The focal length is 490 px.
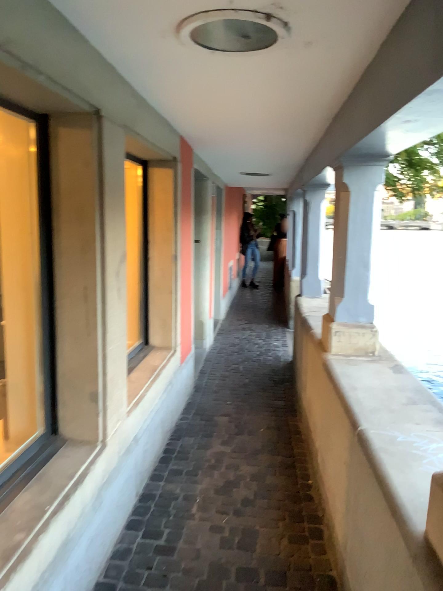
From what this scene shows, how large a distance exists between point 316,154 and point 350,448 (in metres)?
2.89

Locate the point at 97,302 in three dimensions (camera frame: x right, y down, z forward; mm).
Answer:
(-521, 57, 2066)

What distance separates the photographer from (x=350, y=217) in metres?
2.81

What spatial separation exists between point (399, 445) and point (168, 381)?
190 cm

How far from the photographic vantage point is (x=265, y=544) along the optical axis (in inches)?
87.5

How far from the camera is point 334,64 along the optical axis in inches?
79.4

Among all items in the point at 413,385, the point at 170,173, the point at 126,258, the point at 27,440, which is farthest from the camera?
the point at 170,173

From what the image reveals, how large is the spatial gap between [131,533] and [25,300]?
1.17 meters

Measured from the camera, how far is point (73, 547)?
1.73 meters

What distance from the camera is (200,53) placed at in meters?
1.92

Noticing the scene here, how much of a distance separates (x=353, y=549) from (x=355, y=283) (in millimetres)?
1457

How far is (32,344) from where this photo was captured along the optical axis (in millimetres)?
2141

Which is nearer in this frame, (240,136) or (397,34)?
(397,34)

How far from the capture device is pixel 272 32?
172cm

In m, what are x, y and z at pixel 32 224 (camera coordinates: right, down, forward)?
(-0.80, -0.27, 2.07)

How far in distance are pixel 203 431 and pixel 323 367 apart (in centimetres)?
104

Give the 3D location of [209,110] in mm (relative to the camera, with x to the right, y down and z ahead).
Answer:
(-61, -1027, 2828)

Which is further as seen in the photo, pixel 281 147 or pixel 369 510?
pixel 281 147

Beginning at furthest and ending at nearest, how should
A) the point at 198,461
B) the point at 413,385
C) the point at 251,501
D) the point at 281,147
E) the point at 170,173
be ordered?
the point at 281,147 > the point at 170,173 > the point at 198,461 > the point at 251,501 > the point at 413,385

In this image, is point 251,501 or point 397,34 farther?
point 251,501

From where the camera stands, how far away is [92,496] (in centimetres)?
191

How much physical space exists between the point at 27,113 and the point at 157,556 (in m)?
1.90

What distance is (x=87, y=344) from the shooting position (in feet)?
6.90
